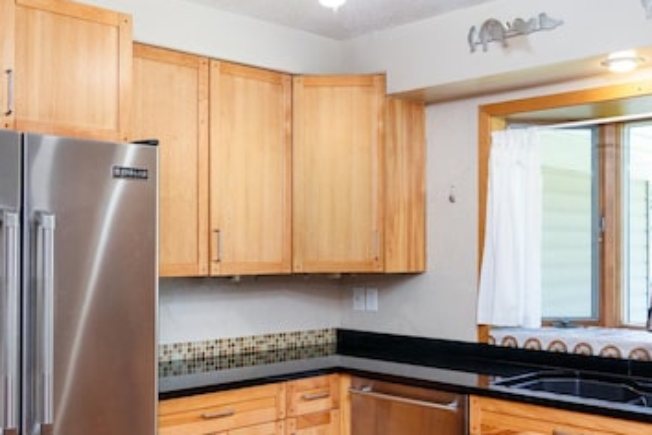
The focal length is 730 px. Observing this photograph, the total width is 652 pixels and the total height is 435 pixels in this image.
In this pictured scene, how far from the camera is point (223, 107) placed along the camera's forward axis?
3309mm

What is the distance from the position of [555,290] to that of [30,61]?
239cm

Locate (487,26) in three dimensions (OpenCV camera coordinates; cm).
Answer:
(68, -79, 316)

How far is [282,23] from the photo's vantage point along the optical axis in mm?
3583

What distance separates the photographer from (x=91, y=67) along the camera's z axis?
259cm

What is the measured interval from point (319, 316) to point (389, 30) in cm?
153

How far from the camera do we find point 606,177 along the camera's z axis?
336 cm

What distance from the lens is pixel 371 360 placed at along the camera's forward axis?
356 centimetres

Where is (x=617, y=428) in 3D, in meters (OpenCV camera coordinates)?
(0.98, 0.71, 2.41)

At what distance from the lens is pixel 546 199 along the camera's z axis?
135 inches

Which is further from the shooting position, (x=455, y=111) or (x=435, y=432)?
(x=455, y=111)

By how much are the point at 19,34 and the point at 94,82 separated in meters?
0.27

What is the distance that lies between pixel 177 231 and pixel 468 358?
1.51m

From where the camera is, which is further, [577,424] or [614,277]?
[614,277]

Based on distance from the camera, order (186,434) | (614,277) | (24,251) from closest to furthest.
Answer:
(24,251), (186,434), (614,277)

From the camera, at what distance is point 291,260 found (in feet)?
11.4

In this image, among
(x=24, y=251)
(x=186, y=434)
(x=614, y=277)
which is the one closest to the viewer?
(x=24, y=251)

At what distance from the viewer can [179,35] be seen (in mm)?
3222

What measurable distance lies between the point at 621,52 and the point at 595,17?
0.57 ft

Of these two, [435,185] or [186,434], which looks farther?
[435,185]

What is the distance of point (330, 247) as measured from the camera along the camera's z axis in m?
3.53

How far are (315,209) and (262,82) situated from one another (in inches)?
25.1

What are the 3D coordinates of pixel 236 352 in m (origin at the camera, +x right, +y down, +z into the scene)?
(-0.44, 0.67, 3.59)
